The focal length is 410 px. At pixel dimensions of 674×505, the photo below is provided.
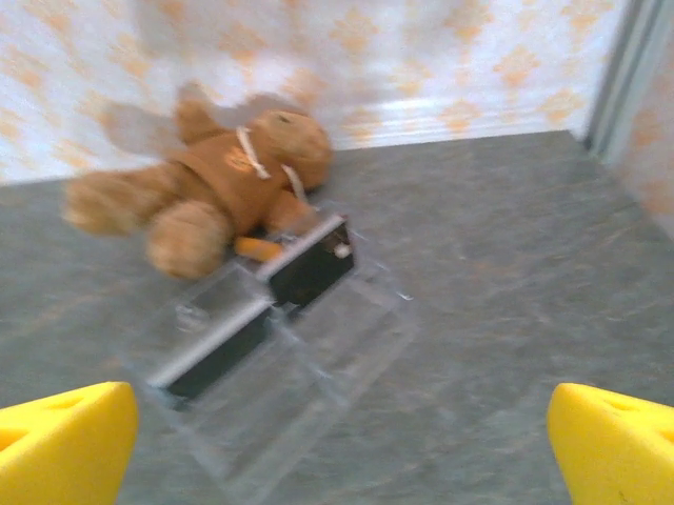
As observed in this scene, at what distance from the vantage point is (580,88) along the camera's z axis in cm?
57.3

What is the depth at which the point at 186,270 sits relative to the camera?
34.0cm

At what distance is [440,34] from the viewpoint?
518 mm

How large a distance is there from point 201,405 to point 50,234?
342 mm

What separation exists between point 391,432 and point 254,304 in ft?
0.455

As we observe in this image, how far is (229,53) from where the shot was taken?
1.720 ft

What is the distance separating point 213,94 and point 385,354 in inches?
16.71

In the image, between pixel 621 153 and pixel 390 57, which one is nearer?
pixel 390 57

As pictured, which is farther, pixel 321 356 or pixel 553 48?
pixel 553 48

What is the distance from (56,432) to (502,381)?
31.8 centimetres

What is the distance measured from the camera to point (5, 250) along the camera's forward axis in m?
0.489

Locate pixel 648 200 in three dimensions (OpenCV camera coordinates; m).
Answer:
(0.401, -0.064, 0.532)

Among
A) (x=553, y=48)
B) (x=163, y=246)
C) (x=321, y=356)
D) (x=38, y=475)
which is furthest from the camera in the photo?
(x=553, y=48)

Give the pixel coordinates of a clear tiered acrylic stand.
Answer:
[316, 368]

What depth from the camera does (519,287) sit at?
0.391 metres

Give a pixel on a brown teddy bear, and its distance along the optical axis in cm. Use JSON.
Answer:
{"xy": [211, 195], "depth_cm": 41.6}

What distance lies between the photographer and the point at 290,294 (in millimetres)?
316

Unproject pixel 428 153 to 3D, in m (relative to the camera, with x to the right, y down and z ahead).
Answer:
(0.122, -0.135, 0.578)

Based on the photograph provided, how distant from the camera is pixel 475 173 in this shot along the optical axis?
21.06 inches
